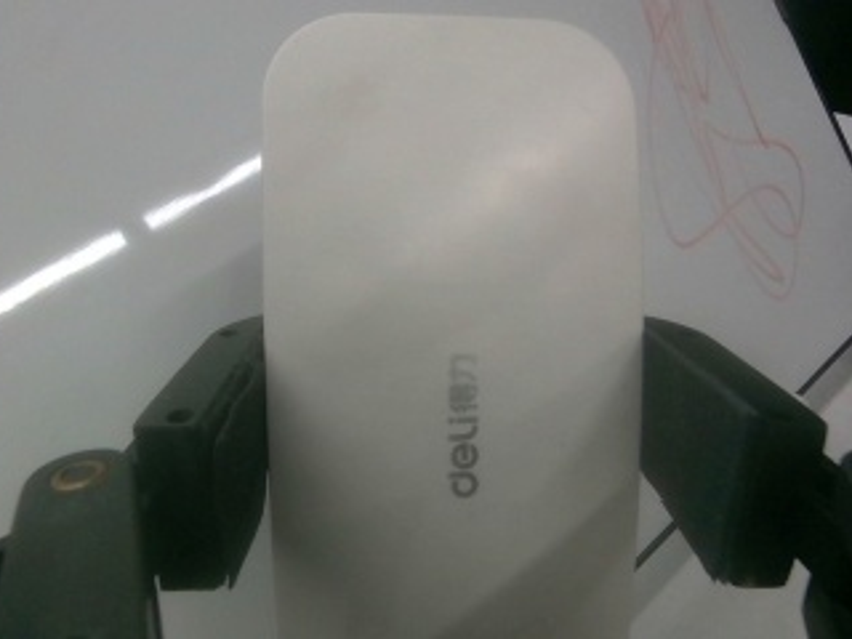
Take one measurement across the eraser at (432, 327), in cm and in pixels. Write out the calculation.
True size ≈ 6.0 cm
Edges: (264, 327), (640, 327)
Size in pixels = 640 − 264 = 376 px
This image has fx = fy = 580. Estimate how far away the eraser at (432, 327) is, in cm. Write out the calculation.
Depth = focal length × true size ÷ size in pixels = 580 × 6.0 ÷ 376 = 9.3 cm
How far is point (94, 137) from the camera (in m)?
0.15
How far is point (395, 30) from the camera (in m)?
0.09
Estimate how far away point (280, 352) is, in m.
0.09
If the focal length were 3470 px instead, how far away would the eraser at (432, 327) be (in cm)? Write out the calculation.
Depth = focal length × true size ÷ size in pixels = 3470 × 6.0 ÷ 376 = 55.4 cm
